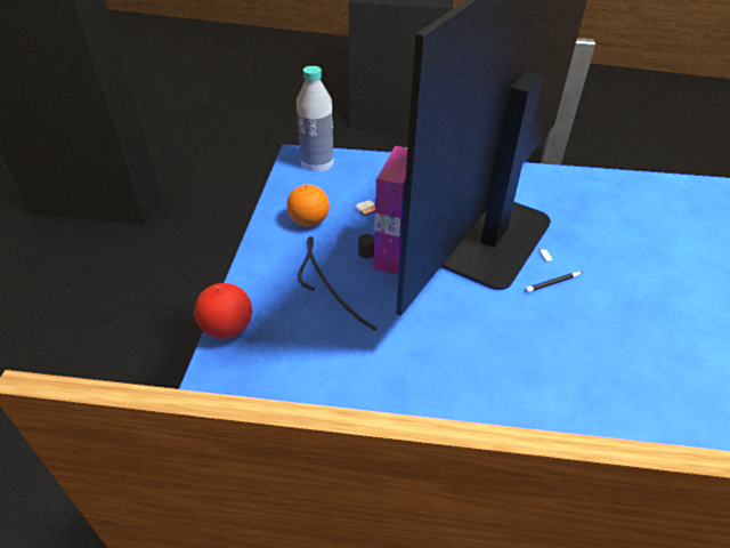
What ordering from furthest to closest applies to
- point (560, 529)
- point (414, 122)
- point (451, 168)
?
point (451, 168) > point (414, 122) > point (560, 529)

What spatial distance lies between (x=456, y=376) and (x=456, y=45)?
1.361 feet

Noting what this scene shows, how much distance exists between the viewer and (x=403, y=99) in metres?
2.61

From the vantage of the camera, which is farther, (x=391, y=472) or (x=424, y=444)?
(x=391, y=472)

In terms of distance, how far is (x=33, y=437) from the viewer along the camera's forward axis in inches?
18.30

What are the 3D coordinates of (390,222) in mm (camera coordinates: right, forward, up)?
(37, 842, 75)

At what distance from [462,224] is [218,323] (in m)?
0.36

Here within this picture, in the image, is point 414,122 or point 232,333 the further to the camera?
point 232,333

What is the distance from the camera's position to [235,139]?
8.717ft

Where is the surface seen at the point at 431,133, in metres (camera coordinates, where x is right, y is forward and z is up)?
(0.069, 0.598, 0.145)

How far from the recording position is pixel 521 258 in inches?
36.43

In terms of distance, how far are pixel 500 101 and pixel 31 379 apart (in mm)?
614

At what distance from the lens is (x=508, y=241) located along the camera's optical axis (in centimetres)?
95.5

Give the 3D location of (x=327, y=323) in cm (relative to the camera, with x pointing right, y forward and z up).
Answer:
(-5.3, 83.5, -7.2)

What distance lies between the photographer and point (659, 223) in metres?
1.01

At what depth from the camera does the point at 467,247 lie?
0.94 meters

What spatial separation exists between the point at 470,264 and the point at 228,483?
0.55m

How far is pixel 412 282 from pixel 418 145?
0.21 metres

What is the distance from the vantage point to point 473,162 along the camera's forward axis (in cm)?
76.1

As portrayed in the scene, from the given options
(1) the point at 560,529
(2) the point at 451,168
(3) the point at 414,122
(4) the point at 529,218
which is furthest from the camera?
(4) the point at 529,218

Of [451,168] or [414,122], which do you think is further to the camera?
[451,168]

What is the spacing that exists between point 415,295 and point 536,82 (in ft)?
1.07

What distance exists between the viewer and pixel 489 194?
88.6 centimetres
